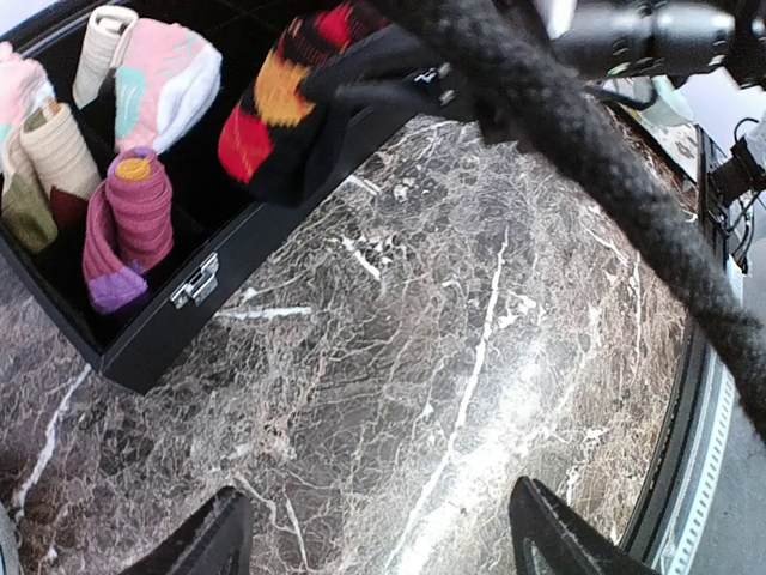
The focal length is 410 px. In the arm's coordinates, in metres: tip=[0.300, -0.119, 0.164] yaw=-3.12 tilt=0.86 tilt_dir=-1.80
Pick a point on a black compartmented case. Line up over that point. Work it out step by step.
Black compartmented case: at (228, 232)
Spot straight below the gripper: (311, 478)
Offset right in the image ≈ -0.054 m
Offset up in the image ≈ 0.115 m
Image right, in the arm's axes = (cos(yaw), sin(yaw)) = (cos(-3.12), sin(-3.12)) = (-1.000, -0.022)
Image up, in the arm's axes = (-sin(yaw), cos(yaw)) = (0.022, -1.000)
Move = offset right × image right + offset up × image up = -0.054 × (-1.000, -0.022) + 0.115 × (0.022, -1.000) = (0.057, -0.114) m
Goal = tip + move = (0.300, -0.119) + (0.057, -0.114) = (0.357, -0.233) m
Distance to move = √(0.057² + (-0.114)²) = 0.127 m
Lined up already (within 0.02 m)? 0.127 ≥ 0.02, so no
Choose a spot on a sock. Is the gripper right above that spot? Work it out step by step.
Sock: at (56, 150)
Spot straight below the gripper: (311, 478)
Offset right in the image ≈ -0.174 m
Offset up in the image ≈ 0.166 m
Image right, in the arm's axes = (cos(yaw), sin(yaw)) = (cos(-3.12), sin(-3.12)) = (-1.000, -0.022)
Image up, in the arm's axes = (-sin(yaw), cos(yaw)) = (0.022, -1.000)
Move = offset right × image right + offset up × image up = -0.174 × (-1.000, -0.022) + 0.166 × (0.022, -1.000) = (0.178, -0.162) m
Goal = tip + move = (0.300, -0.119) + (0.178, -0.162) = (0.478, -0.281) m
Distance to move = √(0.178² + (-0.162)²) = 0.241 m
Lined up (within 0.02 m)? 0.241 ≥ 0.02, so no
